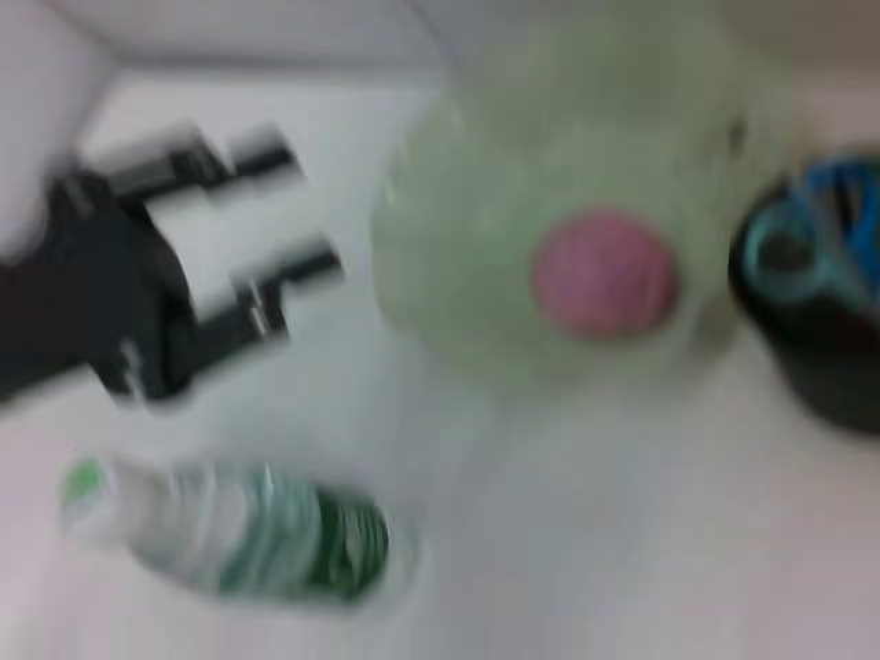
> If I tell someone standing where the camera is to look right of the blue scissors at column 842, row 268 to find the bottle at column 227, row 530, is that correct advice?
no
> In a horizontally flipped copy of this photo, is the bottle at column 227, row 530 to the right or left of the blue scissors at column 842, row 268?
right
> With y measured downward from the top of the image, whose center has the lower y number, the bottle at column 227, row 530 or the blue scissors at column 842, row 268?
the blue scissors
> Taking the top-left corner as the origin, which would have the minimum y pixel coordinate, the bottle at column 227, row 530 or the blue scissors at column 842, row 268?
the blue scissors
